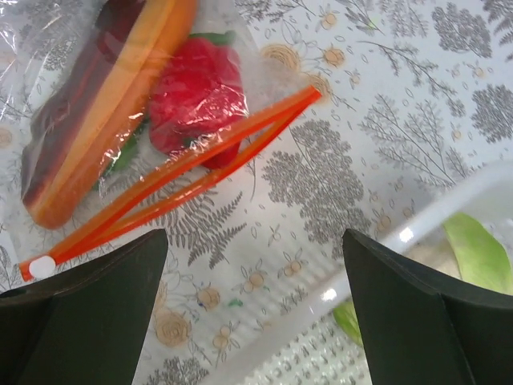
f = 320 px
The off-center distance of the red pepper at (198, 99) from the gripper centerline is 0.042 metres left.
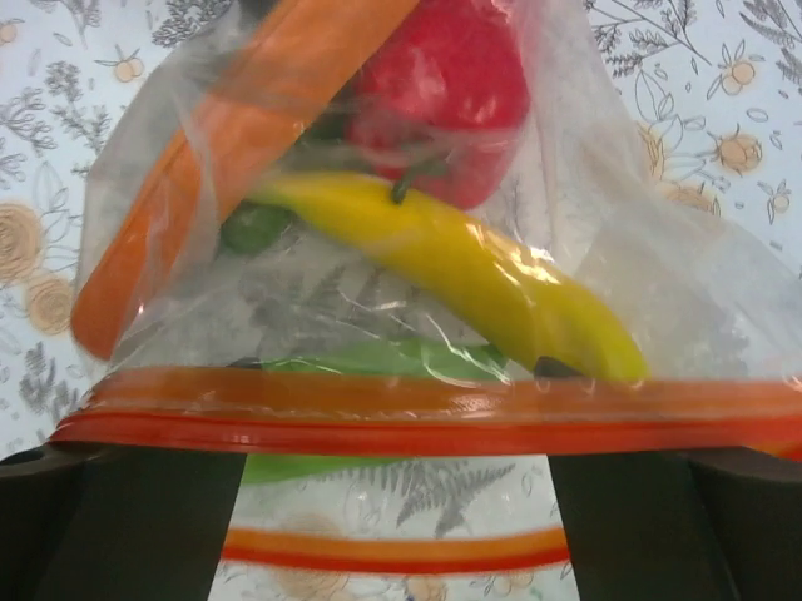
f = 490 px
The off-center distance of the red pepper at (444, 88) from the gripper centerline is 0.018 metres right.
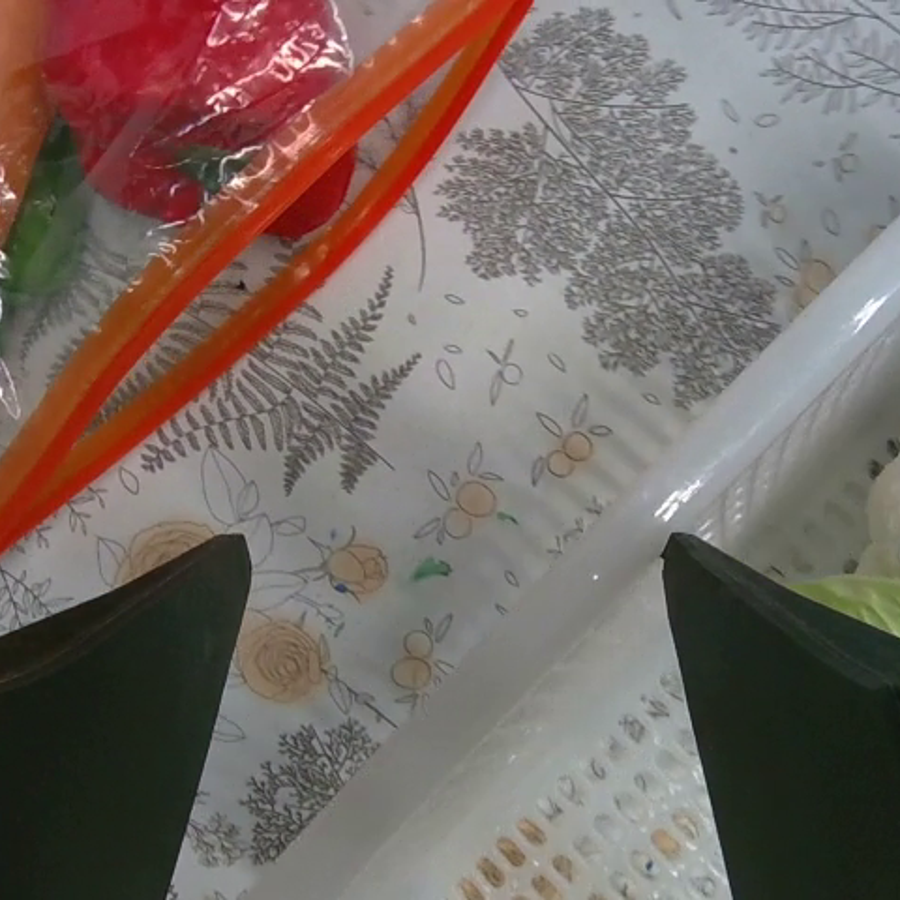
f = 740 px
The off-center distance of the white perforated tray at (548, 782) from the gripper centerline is 0.031 metres right.
